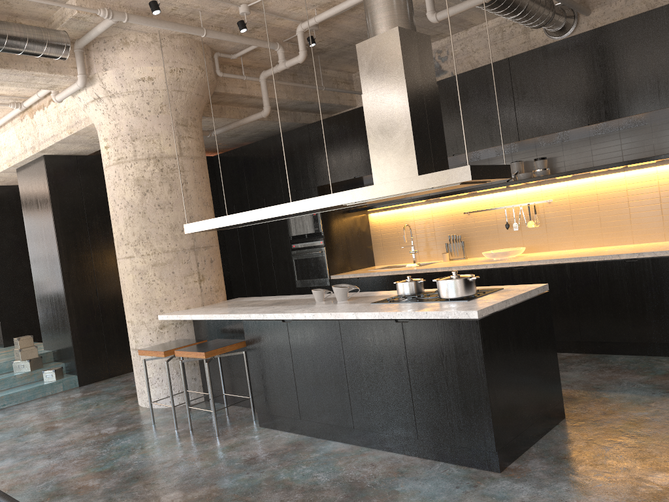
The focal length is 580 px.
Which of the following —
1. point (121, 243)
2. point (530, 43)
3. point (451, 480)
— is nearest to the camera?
point (451, 480)

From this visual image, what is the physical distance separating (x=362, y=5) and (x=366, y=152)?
70.5 inches

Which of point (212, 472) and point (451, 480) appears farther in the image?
point (212, 472)

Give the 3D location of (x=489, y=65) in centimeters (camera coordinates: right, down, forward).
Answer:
(160, -191, 598)

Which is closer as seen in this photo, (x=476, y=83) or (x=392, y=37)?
(x=392, y=37)

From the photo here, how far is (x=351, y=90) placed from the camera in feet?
25.7

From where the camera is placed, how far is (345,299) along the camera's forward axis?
4.67 metres

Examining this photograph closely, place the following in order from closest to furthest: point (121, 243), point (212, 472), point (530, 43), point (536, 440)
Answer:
1. point (536, 440)
2. point (212, 472)
3. point (121, 243)
4. point (530, 43)

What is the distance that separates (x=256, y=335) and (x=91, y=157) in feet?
15.1

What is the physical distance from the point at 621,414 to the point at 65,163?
22.9ft

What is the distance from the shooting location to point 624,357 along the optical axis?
5.34 metres

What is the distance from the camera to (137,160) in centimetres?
577

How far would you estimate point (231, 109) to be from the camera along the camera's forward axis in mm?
7464

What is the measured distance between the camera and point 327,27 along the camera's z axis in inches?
254

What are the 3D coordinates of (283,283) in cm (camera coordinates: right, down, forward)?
(-75, 48, 852)

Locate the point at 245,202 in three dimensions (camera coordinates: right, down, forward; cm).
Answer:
(-136, -74, 889)

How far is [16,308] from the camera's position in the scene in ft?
30.5

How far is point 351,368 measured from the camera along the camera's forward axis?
13.2 feet

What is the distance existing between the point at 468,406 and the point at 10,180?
8.30 meters

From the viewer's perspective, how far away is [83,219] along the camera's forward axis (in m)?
7.71

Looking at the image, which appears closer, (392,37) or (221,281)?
(392,37)

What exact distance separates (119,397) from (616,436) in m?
5.19

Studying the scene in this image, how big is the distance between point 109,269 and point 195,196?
8.65ft
